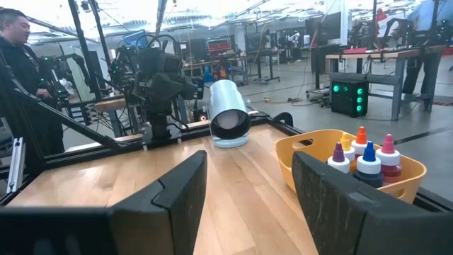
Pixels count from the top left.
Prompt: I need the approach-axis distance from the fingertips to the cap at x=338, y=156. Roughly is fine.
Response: 18 centimeters.

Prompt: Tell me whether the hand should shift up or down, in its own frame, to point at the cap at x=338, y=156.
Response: Down.

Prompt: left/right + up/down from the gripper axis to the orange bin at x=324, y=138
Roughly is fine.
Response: 19 centimeters right / 13 centimeters down.

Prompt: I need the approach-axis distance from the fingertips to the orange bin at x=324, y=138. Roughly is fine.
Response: 34 centimeters.

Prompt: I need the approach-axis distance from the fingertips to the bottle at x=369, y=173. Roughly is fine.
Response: 16 centimeters.

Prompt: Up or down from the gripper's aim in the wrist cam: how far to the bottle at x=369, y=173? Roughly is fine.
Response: 11 centimeters down.

